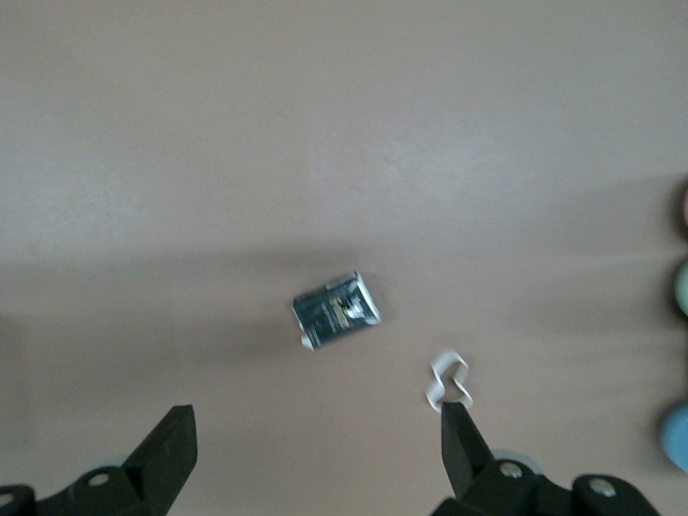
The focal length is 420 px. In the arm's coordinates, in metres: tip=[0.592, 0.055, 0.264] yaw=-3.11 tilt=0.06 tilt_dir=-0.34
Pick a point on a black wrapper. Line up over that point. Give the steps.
Black wrapper: pixel (335, 312)
Going straight down, the gripper lands at: (347, 296)
Error right in the picture ≈ -0.011 m
Error up in the picture ≈ -0.016 m
Picture right, in the arm's axes = (cos(yaw), sin(yaw)) = (cos(-3.11), sin(-3.11)) = (-1.000, -0.032)
Picture up, in the arm's axes = (-sin(yaw), cos(yaw)) = (0.032, -1.000)
Move = error right × picture right + error up × picture up = -0.011 × (-1.000, -0.032) + (-0.016) × (0.032, -1.000) = (0.010, 0.016) m
Target = tip + move = (0.592, 0.055) + (0.010, 0.016) = (0.602, 0.071) m
Distance to move = √(0.010² + 0.016²) = 0.019 m
Lined up to begin with (within 0.02 m)? 0.019 < 0.02, so yes
